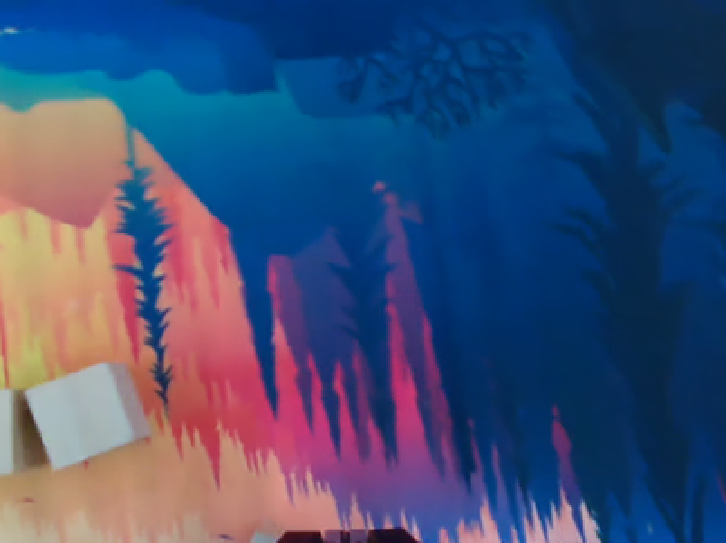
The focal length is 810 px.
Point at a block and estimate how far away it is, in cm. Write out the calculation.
Position in the image: (85, 406)
Edge pixels: (74, 374), (103, 452)
Size in pixels = √((103 − 74)² + (452 − 374)²) = 83 px
Physical size ≈ 3.0 cm
Depth = focal length × physical size / size in pixels = 810 × 3.0 / 83 = 29.3 cm
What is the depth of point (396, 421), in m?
0.322
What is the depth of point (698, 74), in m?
0.336
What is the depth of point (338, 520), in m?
0.320
